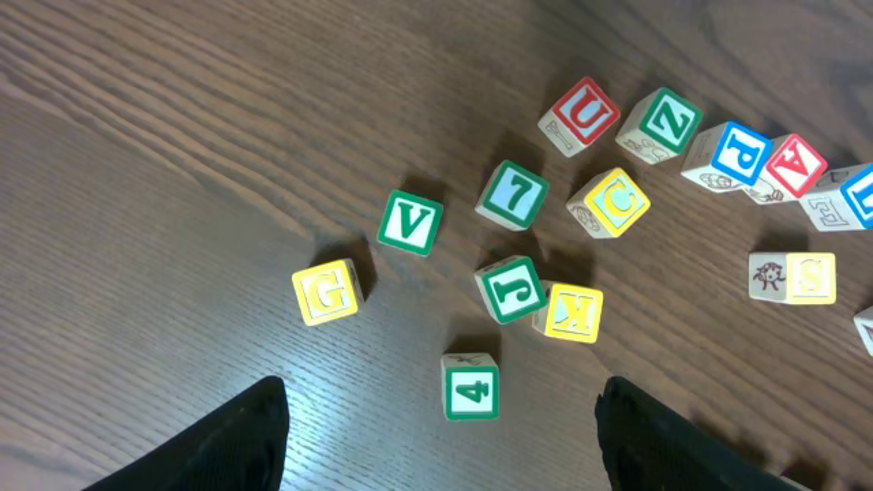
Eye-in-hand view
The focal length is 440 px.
### Which direction, left or right, aligns the end effector with the yellow cube at (325,284)?
left

### depth from camera for the yellow cube at (325,284)
No need to be exact.
approximately 9 in

